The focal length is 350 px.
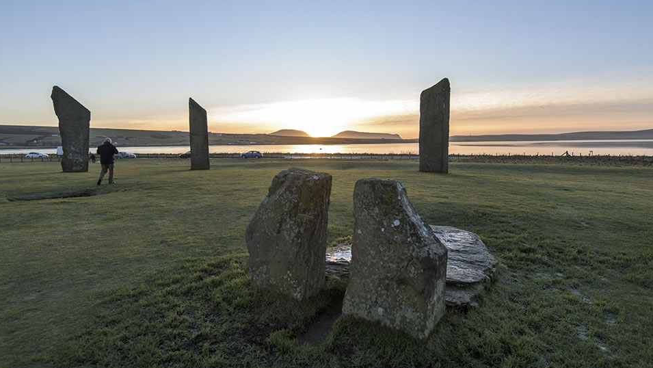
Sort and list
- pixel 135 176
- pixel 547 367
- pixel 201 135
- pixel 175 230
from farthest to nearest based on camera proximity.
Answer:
pixel 201 135, pixel 135 176, pixel 175 230, pixel 547 367

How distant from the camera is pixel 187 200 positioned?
41.8 ft

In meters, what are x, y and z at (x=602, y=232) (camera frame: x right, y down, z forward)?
(6.49, 1.15, 8.05)

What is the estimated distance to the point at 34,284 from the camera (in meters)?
5.62

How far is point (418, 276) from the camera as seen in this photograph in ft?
13.1

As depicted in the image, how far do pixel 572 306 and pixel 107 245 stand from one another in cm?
860

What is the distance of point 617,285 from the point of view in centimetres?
558

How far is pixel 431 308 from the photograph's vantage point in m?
4.09

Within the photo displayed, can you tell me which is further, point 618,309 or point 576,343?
point 618,309

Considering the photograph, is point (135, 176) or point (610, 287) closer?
point (610, 287)

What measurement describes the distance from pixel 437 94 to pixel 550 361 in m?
17.7

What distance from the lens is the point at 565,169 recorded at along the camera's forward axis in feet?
78.3

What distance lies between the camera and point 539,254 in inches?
267

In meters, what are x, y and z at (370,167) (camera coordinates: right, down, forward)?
(3.42, -1.22, 26.48)

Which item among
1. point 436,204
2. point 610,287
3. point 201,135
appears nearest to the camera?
point 610,287

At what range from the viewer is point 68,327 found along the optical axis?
4.44 meters

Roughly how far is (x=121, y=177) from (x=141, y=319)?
18107mm

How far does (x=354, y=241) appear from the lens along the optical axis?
14.7ft

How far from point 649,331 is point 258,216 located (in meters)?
5.37

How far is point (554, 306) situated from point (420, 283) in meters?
2.46

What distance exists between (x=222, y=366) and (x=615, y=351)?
14.7ft

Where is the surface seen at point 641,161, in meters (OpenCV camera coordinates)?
(27.56, -1.99, 29.77)

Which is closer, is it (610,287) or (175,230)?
(610,287)
